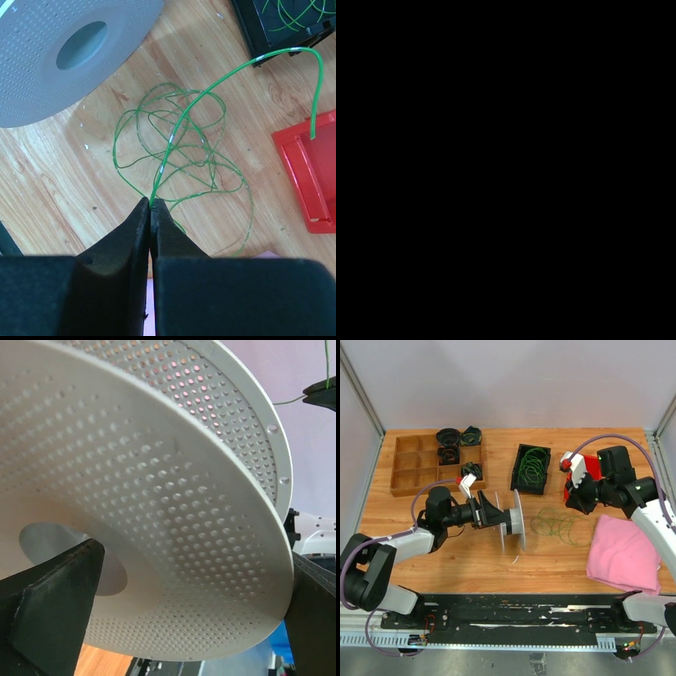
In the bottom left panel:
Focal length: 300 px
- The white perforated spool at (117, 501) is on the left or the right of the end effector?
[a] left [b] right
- [a] left
